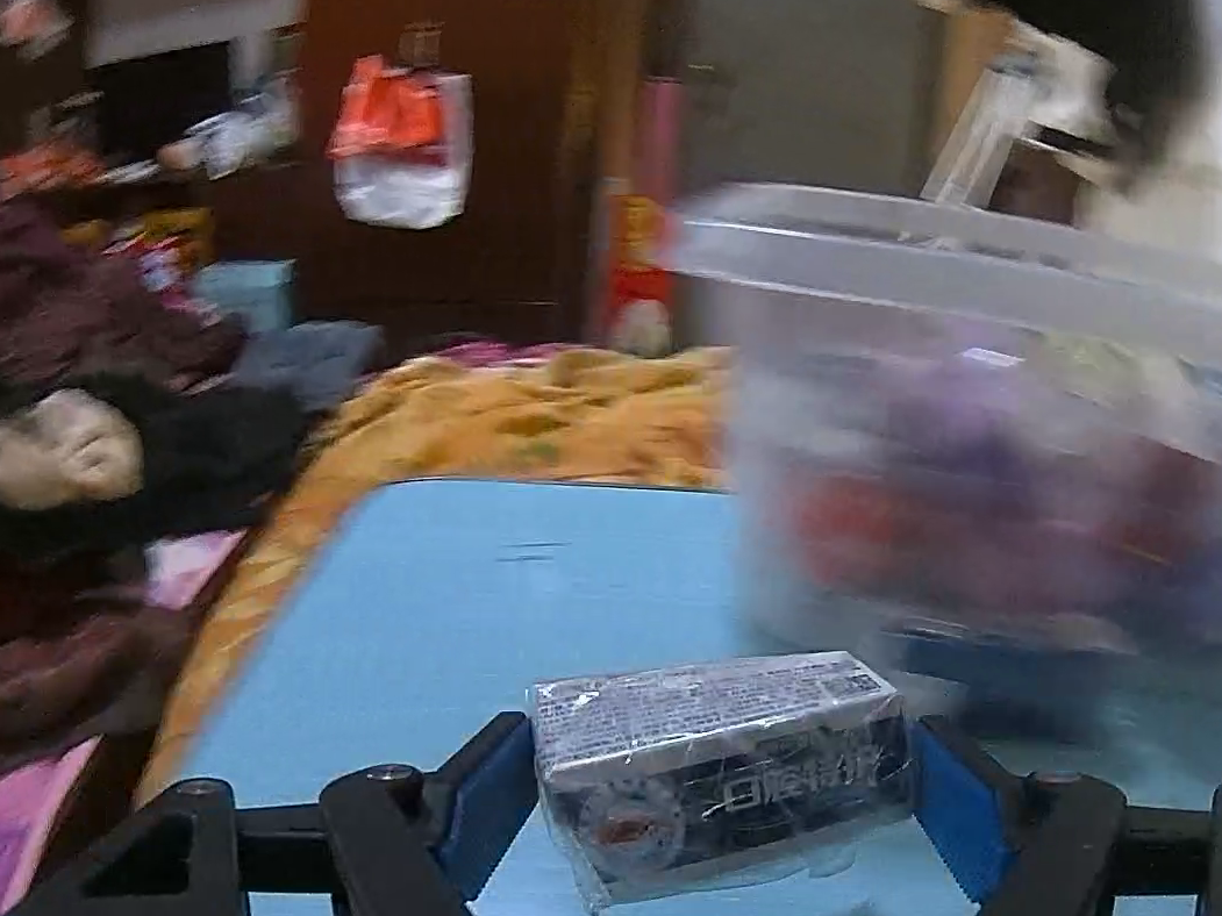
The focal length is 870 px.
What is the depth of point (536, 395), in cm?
116.3
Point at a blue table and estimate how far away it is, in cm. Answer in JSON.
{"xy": [513, 595], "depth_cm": 28.3}
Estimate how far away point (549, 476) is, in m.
0.941
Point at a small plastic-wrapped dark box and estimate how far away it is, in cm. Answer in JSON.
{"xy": [722, 775], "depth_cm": 12.8}
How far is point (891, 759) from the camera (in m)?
0.136
